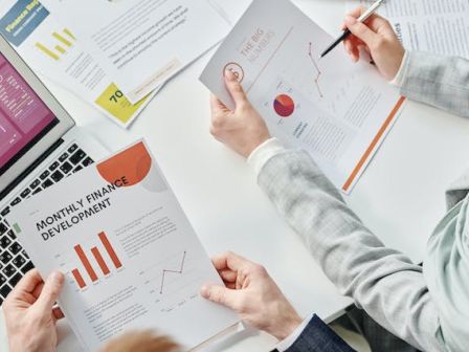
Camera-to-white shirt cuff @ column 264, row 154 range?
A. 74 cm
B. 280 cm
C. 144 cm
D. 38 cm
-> C
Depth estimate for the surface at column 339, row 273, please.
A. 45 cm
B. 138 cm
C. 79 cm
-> B
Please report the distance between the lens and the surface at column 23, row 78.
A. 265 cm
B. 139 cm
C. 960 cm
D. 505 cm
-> B
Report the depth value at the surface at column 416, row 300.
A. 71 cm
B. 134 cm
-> B
